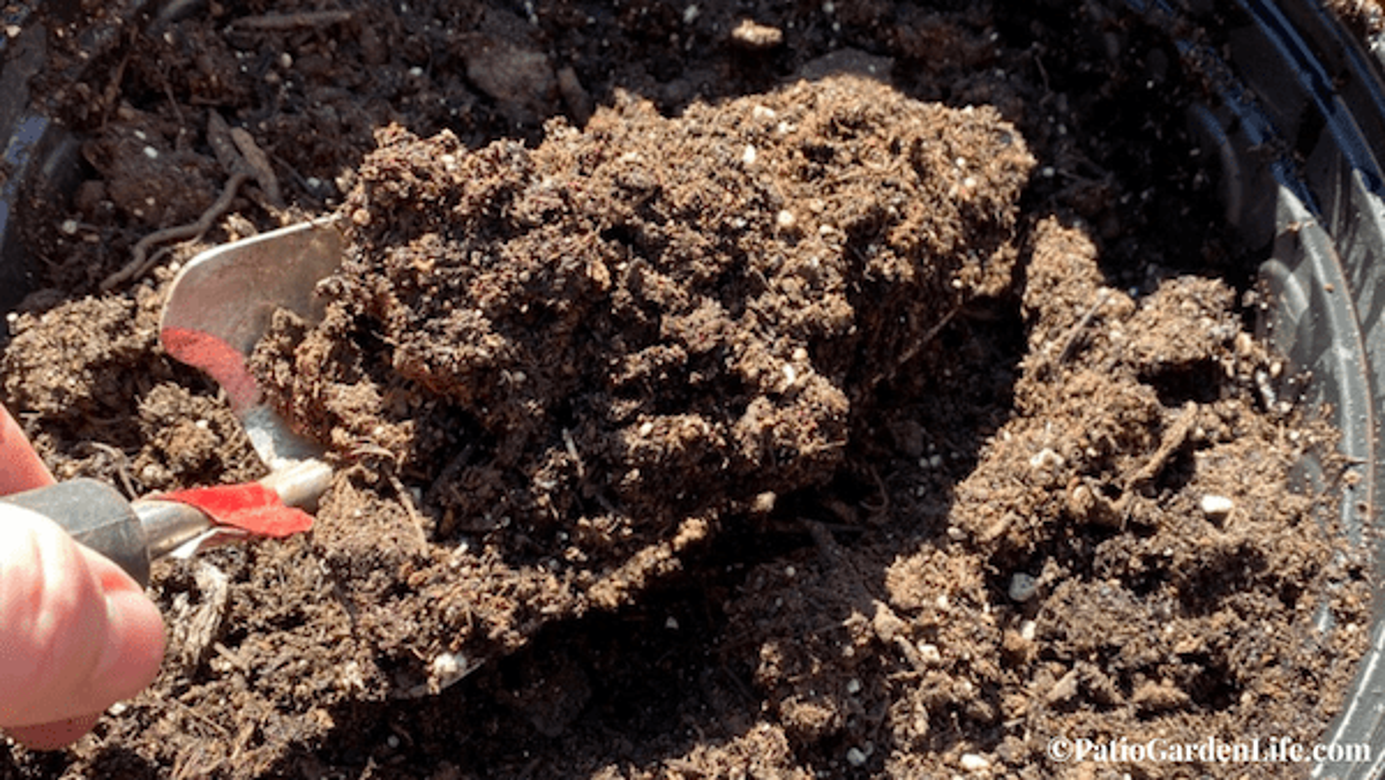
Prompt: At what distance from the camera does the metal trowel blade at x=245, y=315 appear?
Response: 26.5 cm

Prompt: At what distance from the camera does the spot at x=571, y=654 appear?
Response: 26.8 cm

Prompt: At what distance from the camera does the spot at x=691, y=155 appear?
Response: 26.0 cm

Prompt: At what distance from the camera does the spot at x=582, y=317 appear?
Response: 24.5 cm

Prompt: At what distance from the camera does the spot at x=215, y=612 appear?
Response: 26.1 cm

